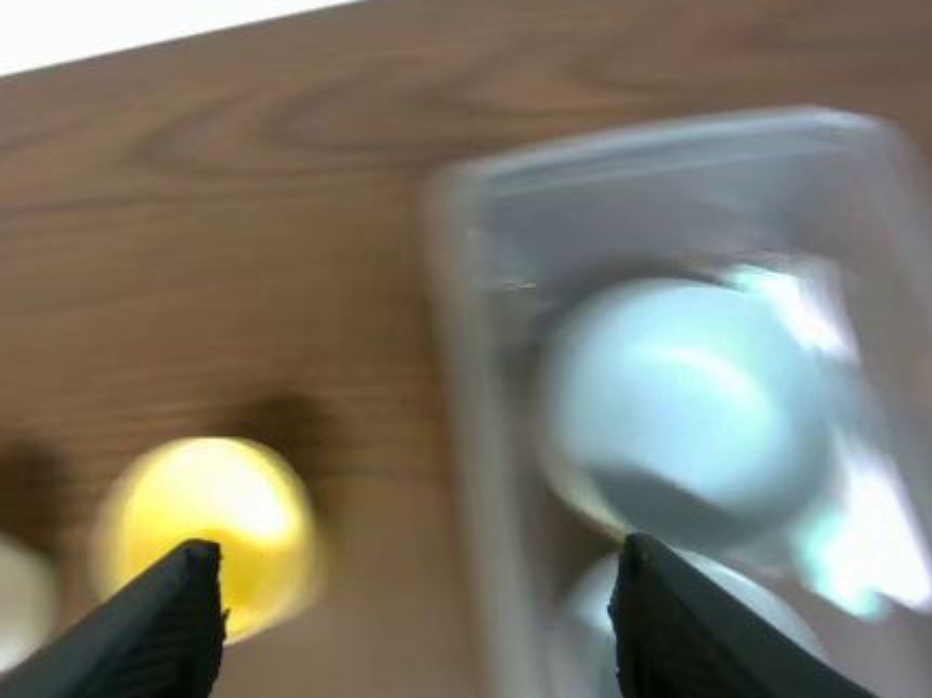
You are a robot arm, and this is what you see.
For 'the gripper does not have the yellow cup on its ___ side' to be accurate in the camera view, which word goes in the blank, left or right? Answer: right
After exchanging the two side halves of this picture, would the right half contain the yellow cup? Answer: yes
